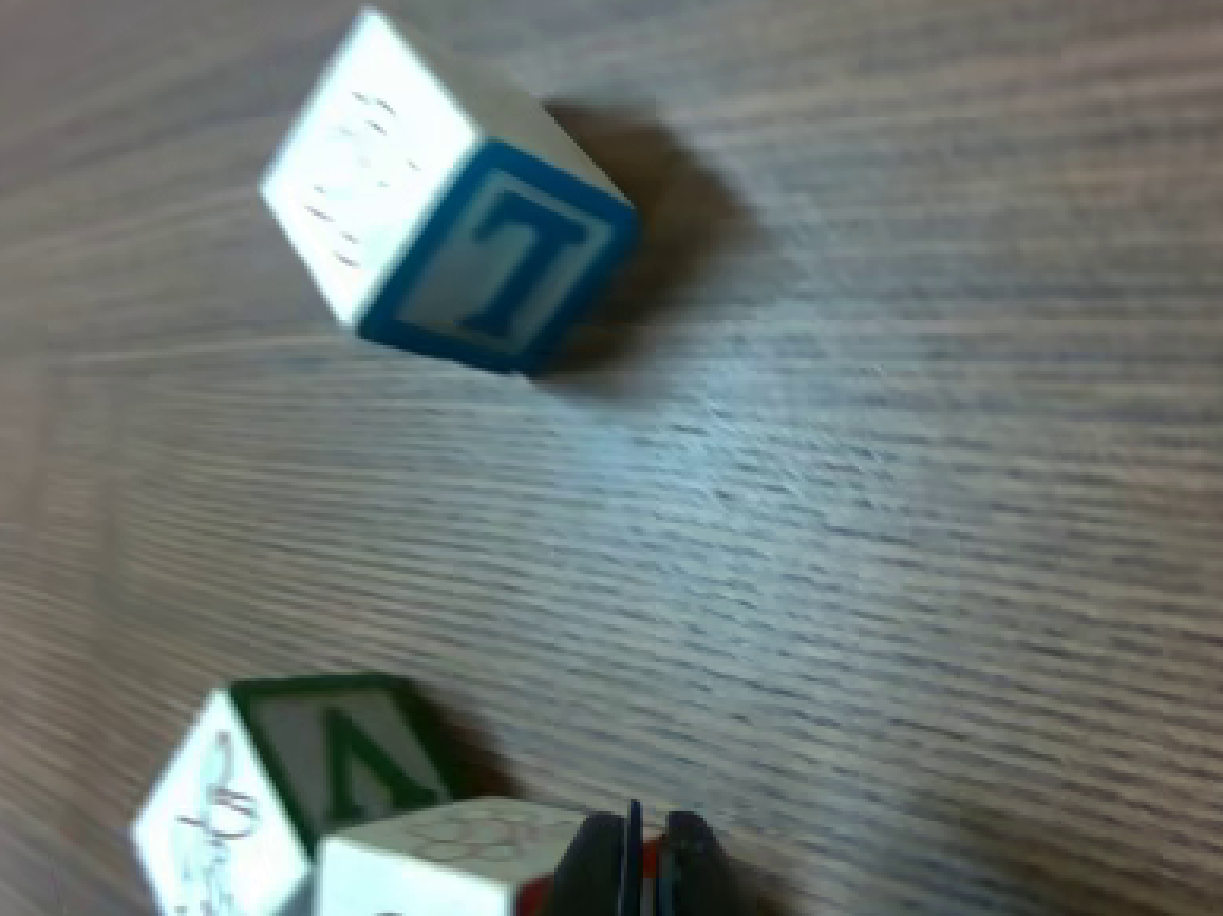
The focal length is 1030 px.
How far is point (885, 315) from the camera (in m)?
0.11
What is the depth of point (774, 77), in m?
0.13
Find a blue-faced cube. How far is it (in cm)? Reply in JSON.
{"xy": [454, 220], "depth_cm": 11.8}
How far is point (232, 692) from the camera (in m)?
0.13
